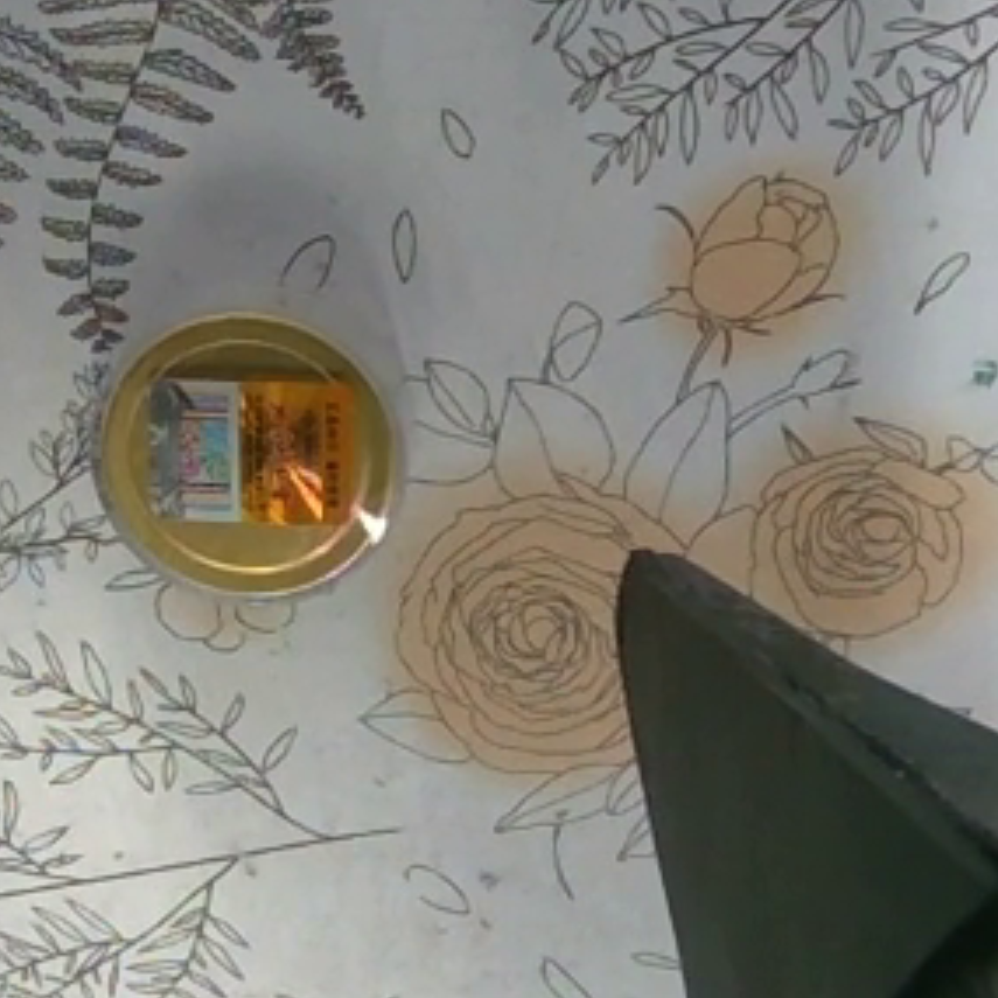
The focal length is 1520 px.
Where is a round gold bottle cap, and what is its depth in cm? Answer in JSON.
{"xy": [243, 467], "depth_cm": 18.6}
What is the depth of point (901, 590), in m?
0.19
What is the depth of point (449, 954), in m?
0.22
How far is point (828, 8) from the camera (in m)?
0.17
